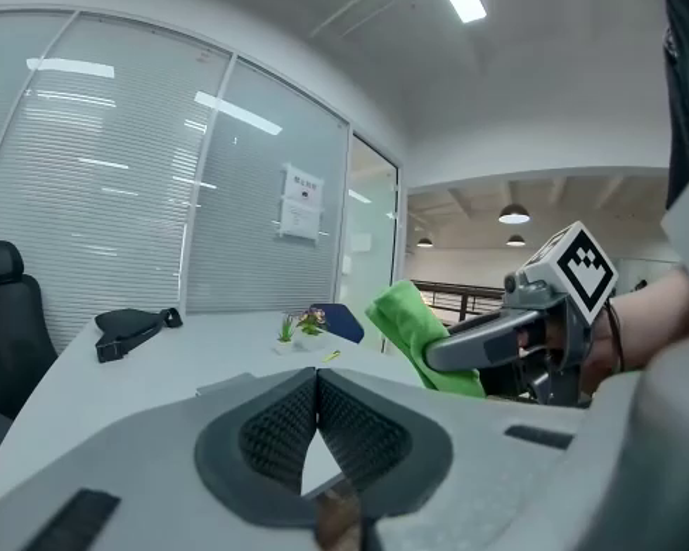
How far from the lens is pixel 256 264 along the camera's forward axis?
117.1 cm

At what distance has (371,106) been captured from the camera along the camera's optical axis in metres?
1.883

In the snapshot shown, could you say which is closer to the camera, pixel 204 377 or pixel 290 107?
pixel 204 377

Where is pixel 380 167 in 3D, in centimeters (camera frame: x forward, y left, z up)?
(218.3, -41.8, 117.5)

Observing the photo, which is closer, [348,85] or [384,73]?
[348,85]

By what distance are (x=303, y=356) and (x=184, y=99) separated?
1.385 meters

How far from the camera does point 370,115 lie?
1.875 meters

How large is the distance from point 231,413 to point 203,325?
95.0 centimetres

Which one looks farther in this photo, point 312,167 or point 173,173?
point 312,167

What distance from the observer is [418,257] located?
4089 millimetres

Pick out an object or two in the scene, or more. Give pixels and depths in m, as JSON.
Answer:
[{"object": "cloth", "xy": [423, 336], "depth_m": 0.179}]

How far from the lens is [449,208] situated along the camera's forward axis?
3780 mm

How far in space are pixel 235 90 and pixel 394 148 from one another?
6.077 feet

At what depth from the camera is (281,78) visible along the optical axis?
42.20 inches

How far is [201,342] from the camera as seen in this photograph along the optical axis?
0.624 metres

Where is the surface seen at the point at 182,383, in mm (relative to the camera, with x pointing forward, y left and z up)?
(379, 369, -261)

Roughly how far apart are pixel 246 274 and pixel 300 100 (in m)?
1.322

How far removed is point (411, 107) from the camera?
2456 mm
